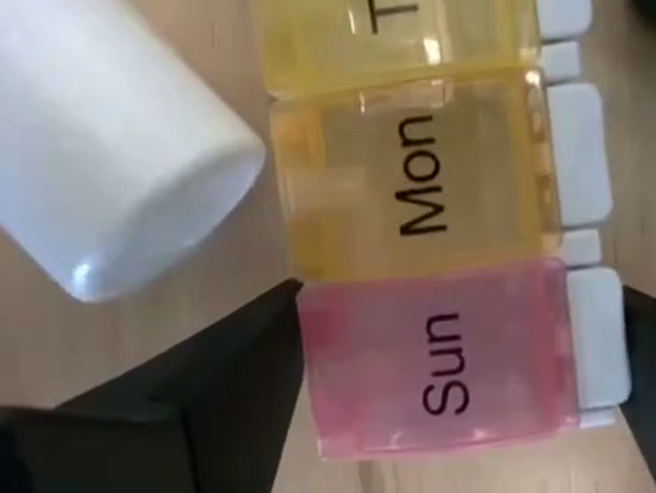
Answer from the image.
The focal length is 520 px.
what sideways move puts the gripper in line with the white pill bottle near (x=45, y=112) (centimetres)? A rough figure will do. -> left: 7
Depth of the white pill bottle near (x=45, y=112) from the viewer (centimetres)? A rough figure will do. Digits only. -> 8
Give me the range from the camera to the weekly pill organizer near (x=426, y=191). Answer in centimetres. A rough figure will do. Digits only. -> 8
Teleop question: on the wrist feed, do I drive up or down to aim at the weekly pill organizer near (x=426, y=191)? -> up
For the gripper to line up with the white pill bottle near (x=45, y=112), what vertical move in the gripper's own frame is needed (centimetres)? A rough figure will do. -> up: 4
